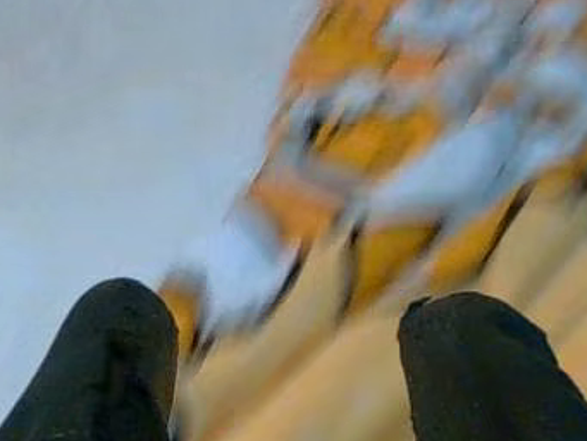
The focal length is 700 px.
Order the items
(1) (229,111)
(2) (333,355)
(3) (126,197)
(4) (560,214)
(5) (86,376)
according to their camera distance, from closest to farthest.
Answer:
(5) (86,376) → (2) (333,355) → (4) (560,214) → (3) (126,197) → (1) (229,111)

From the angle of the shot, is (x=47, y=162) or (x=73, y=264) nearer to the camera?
(x=73, y=264)

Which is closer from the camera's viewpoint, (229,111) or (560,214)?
(560,214)

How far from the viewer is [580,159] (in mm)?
400

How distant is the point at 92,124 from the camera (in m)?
0.524

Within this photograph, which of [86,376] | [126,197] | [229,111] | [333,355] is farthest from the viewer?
[229,111]

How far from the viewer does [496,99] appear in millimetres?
486

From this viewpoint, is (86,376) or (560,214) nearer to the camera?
(86,376)

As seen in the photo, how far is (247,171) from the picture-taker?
453 mm

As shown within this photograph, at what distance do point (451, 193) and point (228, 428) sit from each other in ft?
0.592

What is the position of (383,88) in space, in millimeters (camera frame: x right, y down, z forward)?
(63, -94, 518)

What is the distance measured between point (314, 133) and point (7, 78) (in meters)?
0.308

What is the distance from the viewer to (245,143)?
0.485 metres

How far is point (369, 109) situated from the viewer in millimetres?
491

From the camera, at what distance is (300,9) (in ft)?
2.386

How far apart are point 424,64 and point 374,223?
23.0 cm

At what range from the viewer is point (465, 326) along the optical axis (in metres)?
0.090

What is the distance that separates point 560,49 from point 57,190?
1.275ft

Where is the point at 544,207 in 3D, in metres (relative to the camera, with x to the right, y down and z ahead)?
(0.124, -0.006, 0.360)

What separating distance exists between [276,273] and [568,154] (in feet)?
0.618

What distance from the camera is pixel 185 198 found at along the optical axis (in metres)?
0.430

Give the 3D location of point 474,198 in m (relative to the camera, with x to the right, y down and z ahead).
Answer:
(0.092, -0.011, 0.370)
